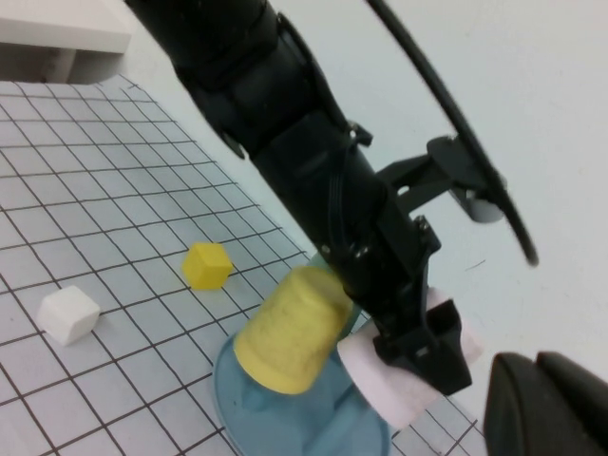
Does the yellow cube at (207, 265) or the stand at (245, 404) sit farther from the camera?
yellow cube
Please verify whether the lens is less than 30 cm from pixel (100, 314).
No
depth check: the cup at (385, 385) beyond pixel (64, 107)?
No
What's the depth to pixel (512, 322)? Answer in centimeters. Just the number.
53
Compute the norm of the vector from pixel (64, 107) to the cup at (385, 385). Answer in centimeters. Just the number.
49
